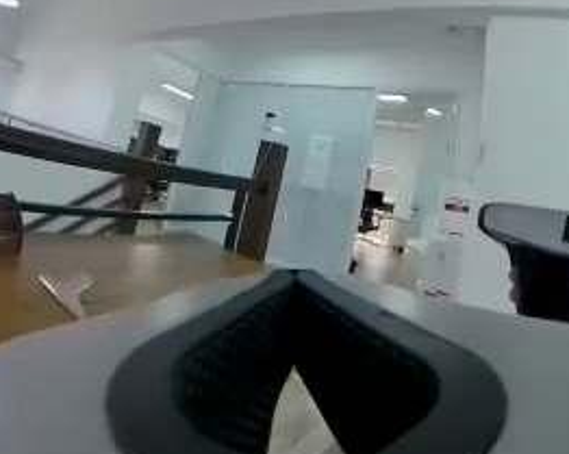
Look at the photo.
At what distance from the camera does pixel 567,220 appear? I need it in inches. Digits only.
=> 7.7
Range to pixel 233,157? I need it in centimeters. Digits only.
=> 490.9
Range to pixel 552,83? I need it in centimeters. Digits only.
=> 147.7
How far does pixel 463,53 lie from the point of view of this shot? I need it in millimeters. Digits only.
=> 3152
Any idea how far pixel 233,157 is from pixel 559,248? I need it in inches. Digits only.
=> 193.9
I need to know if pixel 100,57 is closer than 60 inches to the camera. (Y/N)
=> N
